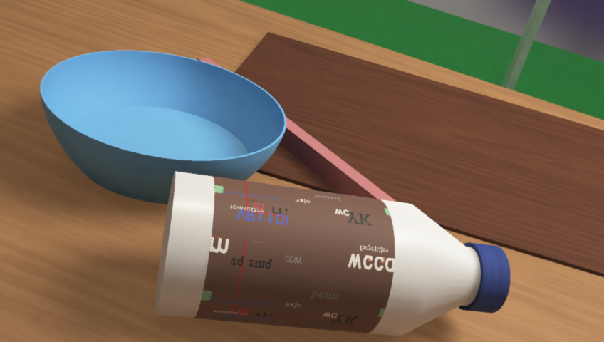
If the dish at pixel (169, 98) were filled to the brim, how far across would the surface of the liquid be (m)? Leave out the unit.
0.13
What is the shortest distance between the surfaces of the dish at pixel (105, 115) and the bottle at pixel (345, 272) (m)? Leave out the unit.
0.02
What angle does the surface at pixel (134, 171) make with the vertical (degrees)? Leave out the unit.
20
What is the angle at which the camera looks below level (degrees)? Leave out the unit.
28
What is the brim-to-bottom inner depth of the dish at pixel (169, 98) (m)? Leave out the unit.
0.03
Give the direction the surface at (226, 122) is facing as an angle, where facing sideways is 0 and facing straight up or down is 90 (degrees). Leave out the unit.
34
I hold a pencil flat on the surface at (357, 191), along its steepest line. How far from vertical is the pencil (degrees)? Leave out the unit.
0
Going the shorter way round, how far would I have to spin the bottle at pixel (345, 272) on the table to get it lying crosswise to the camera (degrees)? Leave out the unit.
7
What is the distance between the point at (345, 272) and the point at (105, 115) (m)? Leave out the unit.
0.20
